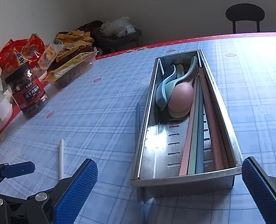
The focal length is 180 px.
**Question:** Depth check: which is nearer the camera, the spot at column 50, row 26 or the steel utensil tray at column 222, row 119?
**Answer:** The steel utensil tray at column 222, row 119

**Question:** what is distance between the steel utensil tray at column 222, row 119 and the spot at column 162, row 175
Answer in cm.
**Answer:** 8.9 cm

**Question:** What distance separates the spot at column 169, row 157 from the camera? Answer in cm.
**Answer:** 20.5 cm

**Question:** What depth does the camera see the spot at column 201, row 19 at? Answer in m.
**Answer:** 1.064 m

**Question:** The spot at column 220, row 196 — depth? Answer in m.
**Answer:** 0.143 m

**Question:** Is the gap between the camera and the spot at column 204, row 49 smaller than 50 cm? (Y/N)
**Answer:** Y

